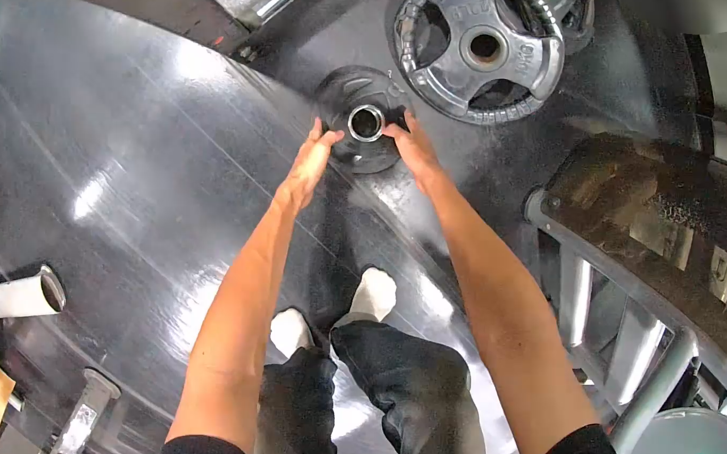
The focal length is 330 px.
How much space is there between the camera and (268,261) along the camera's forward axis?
32.3 cm

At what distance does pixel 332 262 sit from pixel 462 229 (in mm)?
394

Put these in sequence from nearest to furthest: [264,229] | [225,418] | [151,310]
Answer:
[225,418]
[264,229]
[151,310]

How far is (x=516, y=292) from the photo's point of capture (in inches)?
10.80

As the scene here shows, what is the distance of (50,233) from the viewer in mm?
559

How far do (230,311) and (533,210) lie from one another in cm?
70.4

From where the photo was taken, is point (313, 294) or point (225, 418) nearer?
point (225, 418)

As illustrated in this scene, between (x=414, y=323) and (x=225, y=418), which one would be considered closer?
(x=225, y=418)

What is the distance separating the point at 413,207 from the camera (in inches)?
27.35

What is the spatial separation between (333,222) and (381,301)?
0.22m

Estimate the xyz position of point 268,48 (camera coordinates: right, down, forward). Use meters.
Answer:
(-0.170, -0.329, 0.516)

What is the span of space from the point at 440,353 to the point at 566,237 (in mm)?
391

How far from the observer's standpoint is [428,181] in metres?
0.43

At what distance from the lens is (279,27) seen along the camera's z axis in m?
0.51

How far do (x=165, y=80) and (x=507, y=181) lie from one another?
2.516ft

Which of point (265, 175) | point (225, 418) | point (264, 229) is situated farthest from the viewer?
point (265, 175)

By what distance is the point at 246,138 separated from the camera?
58.6 cm

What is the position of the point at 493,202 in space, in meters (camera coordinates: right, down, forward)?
(0.306, -0.056, 0.725)

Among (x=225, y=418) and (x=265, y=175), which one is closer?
(x=225, y=418)

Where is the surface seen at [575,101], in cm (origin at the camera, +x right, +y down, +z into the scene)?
(53.2, -30.9, 64.4)

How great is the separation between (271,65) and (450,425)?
0.63m

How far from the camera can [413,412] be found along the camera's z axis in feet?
1.13

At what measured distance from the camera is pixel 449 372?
1.197 ft
